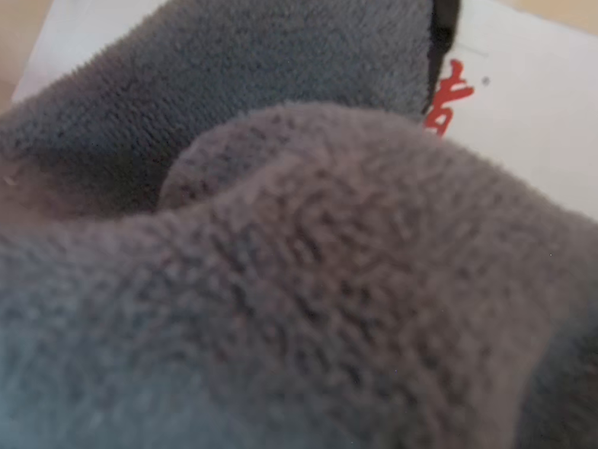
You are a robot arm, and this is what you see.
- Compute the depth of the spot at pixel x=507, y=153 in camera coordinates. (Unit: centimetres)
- 12.2 centimetres
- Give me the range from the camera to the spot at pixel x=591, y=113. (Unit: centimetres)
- 12.6 centimetres
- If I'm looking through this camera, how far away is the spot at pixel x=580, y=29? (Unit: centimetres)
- 12.9 centimetres
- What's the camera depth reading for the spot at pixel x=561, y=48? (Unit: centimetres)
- 12.8 centimetres
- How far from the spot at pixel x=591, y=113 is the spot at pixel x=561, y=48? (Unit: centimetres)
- 1.9 centimetres
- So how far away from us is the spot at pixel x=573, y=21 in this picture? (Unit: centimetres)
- 12.9 centimetres
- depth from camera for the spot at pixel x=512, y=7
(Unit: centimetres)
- 12.9 centimetres
